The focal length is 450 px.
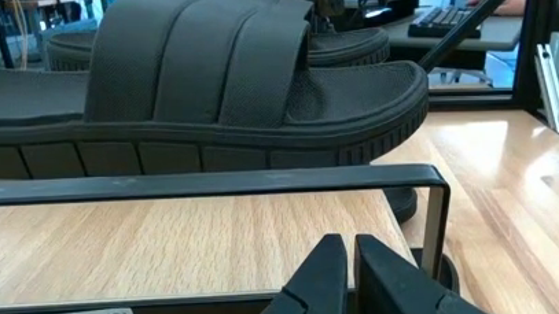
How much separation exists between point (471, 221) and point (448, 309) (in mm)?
398

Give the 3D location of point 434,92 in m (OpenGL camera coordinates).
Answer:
(0.281, 0.116, -0.790)

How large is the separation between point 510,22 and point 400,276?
3.569 feet

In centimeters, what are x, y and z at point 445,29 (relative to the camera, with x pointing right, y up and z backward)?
(37.5, 28.7, -98.5)

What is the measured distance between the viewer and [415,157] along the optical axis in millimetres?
579

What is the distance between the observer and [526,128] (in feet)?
2.151

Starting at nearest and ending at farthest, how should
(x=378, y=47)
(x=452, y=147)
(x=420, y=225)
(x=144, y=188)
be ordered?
1. (x=144, y=188)
2. (x=378, y=47)
3. (x=420, y=225)
4. (x=452, y=147)

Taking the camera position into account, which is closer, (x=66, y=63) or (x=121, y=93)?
(x=121, y=93)

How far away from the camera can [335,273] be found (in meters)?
0.081

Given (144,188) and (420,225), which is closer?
(144,188)

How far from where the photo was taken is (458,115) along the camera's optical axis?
72.5 cm

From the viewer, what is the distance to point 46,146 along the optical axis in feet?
0.603

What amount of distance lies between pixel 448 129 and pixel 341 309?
651 millimetres

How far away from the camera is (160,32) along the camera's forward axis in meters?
0.172

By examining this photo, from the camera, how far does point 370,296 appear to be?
85 millimetres

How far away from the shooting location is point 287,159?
0.562 ft

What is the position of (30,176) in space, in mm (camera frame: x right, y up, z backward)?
(-104, -8, -192)

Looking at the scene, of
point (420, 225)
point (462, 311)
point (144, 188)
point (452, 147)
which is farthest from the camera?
point (452, 147)

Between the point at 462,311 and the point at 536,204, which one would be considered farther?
the point at 536,204

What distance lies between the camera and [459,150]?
59.0 cm

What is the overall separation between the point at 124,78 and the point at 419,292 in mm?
138

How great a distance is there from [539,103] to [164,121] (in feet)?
2.364

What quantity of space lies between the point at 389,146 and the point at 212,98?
7.4cm
